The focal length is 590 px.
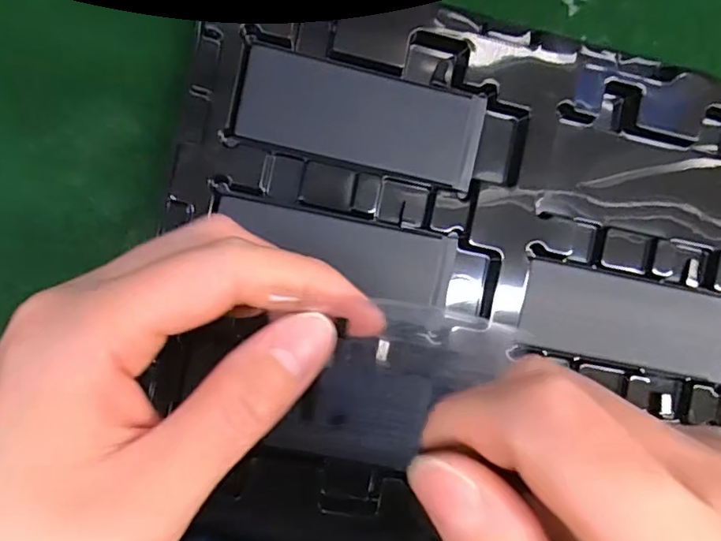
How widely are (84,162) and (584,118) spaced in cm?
20.7

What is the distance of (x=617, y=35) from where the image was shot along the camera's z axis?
269 mm

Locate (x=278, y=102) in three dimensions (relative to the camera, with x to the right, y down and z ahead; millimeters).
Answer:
(-32, -66, 231)

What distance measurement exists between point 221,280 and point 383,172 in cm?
11.3

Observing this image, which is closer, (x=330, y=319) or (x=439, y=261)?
(x=330, y=319)

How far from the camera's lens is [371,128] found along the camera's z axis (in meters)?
0.237

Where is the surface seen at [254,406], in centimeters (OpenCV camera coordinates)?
(-2.5, 3.2, 13.9)

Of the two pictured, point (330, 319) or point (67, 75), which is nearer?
point (330, 319)

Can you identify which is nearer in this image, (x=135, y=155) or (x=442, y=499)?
(x=442, y=499)

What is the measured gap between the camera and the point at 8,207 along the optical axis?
0.237 meters

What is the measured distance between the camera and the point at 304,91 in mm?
233

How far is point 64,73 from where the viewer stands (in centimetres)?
23.9

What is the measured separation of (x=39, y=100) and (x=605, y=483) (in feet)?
0.799

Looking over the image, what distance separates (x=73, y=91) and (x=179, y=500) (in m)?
0.180

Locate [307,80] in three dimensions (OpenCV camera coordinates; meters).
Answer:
(-0.021, -0.075, 0.233)

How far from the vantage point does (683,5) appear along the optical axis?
0.269m

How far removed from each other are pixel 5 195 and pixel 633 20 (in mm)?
281

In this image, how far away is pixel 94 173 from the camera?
0.240 meters

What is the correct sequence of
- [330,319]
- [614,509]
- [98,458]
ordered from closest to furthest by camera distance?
1. [614,509]
2. [98,458]
3. [330,319]

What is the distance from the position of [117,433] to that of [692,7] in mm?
294

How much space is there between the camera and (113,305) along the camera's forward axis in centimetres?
12.9

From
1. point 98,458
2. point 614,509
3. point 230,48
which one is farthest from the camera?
point 230,48

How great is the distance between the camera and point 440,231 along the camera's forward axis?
0.788ft
